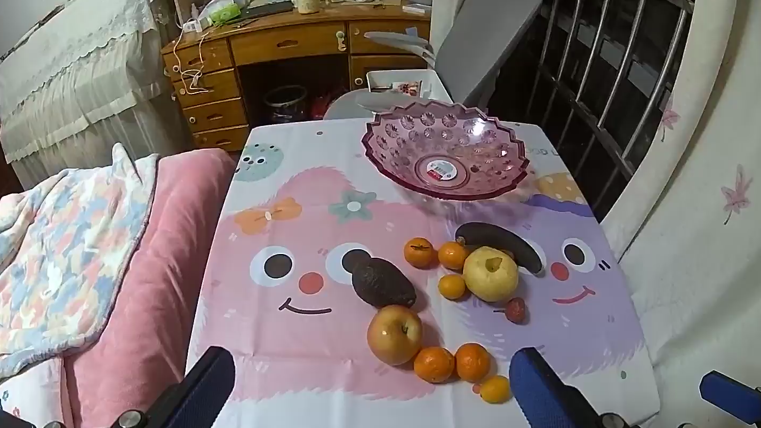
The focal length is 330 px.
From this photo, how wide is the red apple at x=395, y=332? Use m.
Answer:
0.06
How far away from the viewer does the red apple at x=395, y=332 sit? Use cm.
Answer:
34
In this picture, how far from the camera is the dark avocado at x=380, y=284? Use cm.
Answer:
38
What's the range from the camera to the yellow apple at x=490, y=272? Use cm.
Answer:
38
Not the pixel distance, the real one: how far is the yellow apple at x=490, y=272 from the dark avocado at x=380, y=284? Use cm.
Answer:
14
